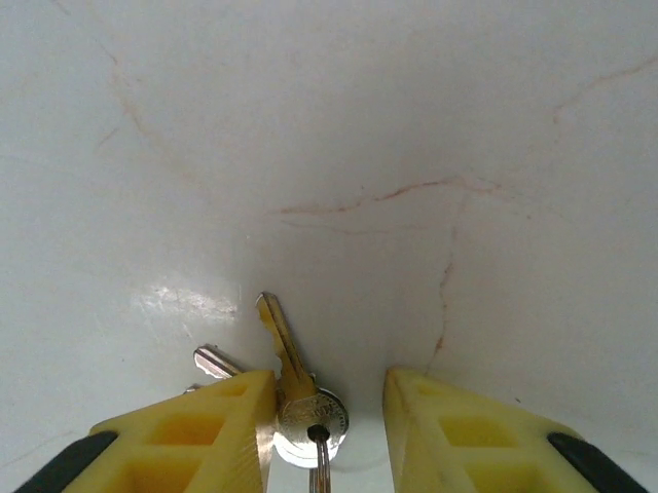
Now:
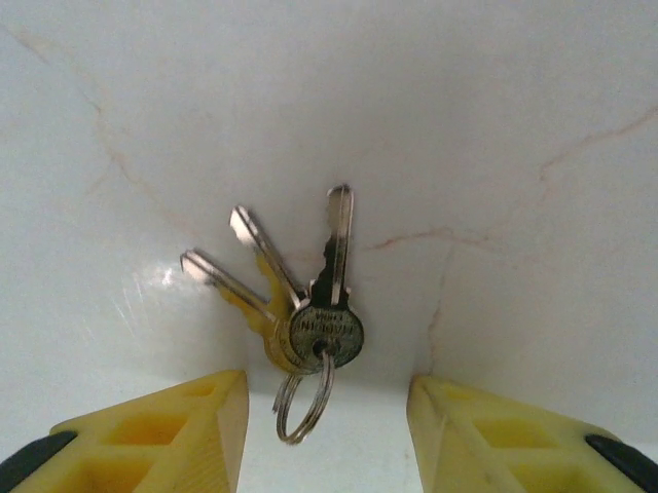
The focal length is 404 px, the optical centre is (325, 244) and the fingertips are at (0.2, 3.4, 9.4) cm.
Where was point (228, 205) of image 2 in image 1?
[238, 156]
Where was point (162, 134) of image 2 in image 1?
[176, 82]
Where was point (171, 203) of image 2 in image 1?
[181, 155]
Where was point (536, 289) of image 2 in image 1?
[550, 242]
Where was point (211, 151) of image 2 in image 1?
[223, 98]
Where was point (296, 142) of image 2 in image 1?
[309, 86]
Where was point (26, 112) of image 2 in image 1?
[43, 62]
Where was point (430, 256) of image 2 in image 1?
[441, 207]
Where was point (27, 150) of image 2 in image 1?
[42, 101]
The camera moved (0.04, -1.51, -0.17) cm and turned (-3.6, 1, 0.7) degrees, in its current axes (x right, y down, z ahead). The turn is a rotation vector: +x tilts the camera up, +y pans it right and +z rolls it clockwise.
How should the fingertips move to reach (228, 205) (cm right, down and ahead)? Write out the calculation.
Same point in image 1: (238, 156)
Lens distortion: small
Corrected for the turn = (238, 156) rotated by (3.6, -1, -0.7) degrees = (228, 130)
Shift in y = 130 − 205 = -75 px
Pixels from centre = 130 − 244 = -114 px
Depth = (focal length × move down − pixels from centre × move ahead) / shift = (404 × (-1.51) − (-114) × (-0.17)) / (-75) = (-610.04 − 19.38) / (-75) = -629.42 / (-75) = 8.4 cm
Right of the camera = (x − centre x) × depth / focal length = (228 − 325) × 8.4 / 404 = -2.0 cm
Down from the camera = (y − centre y) × depth / focal length = (205 − 244) × 8.4 / 404 = -0.8 cm
From the fingertips = (right, down, depth) − fingertips = (-2.0, -0.8, 8.4) − (0.2, 3.4, 9.4) = (-2.2, -4.2, -1.0) cm
Between the fingers? no
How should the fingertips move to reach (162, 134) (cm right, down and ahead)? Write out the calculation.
Same point in image 1: (176, 82)
Lens distortion: small
Corrected for the turn = (176, 82) rotated by (3.6, -1, -0.7) degrees = (161, 52)
Shift in y = 52 − 134 = -82 px
Pixels from centre = 52 − 244 = -192 px
Depth = (focal length × move down − pixels from centre × move ahead) / shift = (404 × (-1.51) − (-192) × (-0.17)) / (-82) = (-610.04 − 32.64) / (-82) = -642.68 / (-82) = 7.8 cm
Right of the camera = (x − centre x) × depth / focal length = (162 − 325) × 7.8 / 404 = -3.1 cm
Down from the camera = (y − centre y) × depth / focal length = (134 − 244) × 7.8 / 404 = -2.1 cm
From the fingertips = (right, down, depth) − fingertips = (-3.1, -2.1, 7.8) − (0.2, 3.4, 9.4) = (-3.3, -5.5, -1.6) cm
Between the fingers? no
